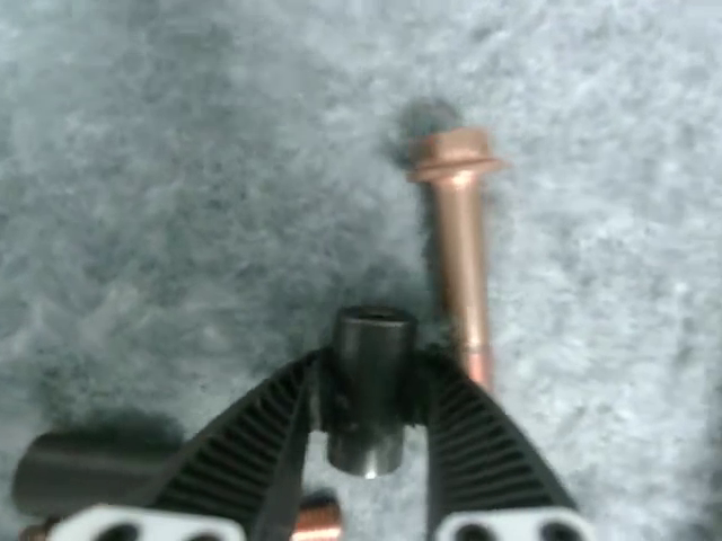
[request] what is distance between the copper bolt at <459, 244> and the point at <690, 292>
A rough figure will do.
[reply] 6cm
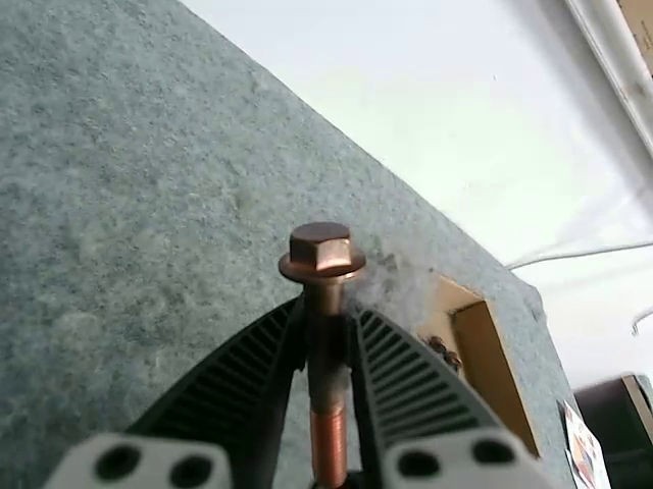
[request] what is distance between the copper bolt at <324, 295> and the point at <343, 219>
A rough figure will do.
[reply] 33cm
